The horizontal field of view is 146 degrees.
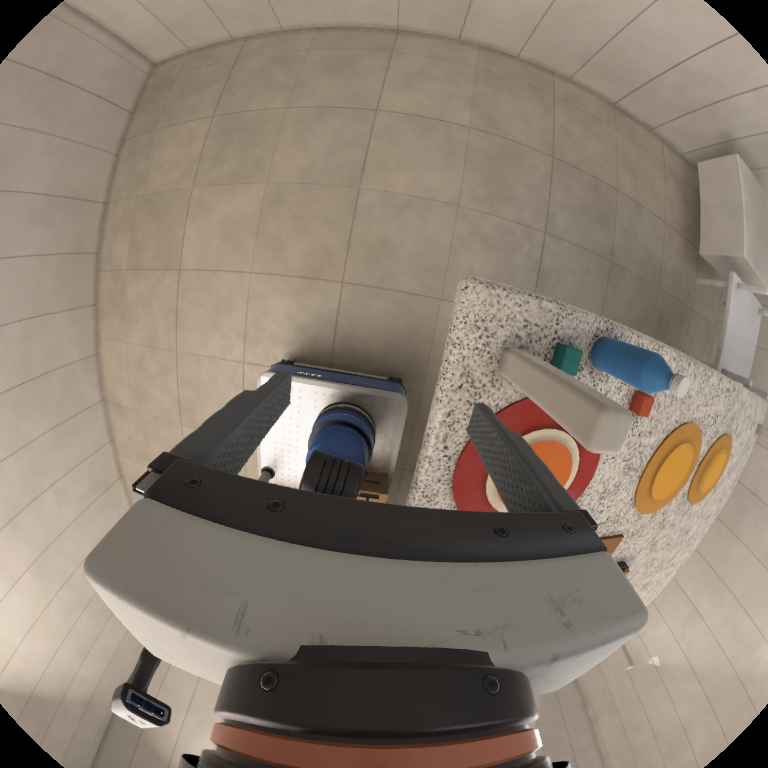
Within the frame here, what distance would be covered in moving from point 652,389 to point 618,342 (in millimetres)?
119

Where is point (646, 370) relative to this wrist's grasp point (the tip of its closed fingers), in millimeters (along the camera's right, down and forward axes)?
(403, -34, 130)

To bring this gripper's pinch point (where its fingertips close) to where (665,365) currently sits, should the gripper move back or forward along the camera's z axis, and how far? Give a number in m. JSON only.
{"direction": "forward", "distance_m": 0.108}

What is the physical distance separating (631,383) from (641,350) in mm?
58

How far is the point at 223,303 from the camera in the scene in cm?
116.5

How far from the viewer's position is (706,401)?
519 mm

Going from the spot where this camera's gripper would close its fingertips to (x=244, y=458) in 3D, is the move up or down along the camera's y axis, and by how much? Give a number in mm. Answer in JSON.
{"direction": "down", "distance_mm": 22}

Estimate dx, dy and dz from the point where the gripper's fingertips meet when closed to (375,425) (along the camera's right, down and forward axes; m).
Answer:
(-0.027, 0.125, 0.794)

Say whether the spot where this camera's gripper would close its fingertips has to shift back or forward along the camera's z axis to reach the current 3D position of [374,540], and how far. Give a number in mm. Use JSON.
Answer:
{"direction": "back", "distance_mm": 146}

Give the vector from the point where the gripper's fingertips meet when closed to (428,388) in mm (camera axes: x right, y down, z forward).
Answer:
(191, 6, 1067)

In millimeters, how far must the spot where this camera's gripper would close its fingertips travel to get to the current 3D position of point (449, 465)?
406

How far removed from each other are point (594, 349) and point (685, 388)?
21.0 centimetres

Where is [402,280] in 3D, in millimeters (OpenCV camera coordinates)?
(73, -408, 1138)

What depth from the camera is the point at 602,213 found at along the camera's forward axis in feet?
3.271

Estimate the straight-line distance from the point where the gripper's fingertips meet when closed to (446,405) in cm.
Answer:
33.7

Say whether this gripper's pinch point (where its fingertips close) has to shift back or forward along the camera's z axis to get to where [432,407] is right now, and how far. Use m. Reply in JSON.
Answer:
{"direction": "forward", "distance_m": 0.339}

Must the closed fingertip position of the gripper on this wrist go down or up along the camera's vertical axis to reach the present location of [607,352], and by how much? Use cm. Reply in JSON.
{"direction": "up", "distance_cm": 7.0}

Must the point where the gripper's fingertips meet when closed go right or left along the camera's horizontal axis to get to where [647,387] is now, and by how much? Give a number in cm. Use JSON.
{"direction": "right", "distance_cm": 41.1}

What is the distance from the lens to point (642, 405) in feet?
1.580

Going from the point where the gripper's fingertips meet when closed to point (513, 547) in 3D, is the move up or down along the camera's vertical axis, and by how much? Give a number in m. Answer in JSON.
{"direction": "down", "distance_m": 0.028}
